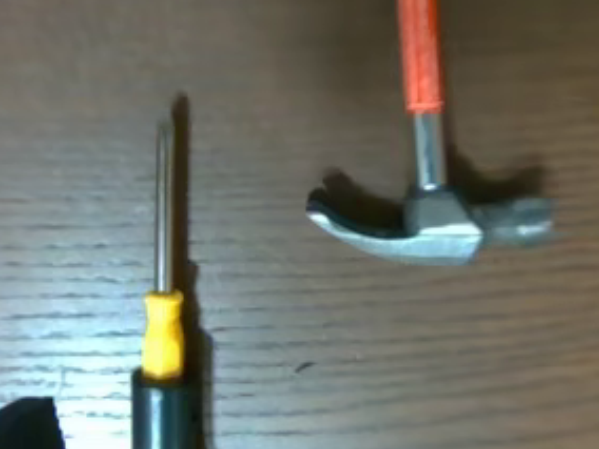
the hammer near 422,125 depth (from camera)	7 inches
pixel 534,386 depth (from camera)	8 inches
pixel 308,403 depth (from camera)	8 inches
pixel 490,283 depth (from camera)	8 inches
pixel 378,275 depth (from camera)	8 inches
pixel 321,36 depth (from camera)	7 inches
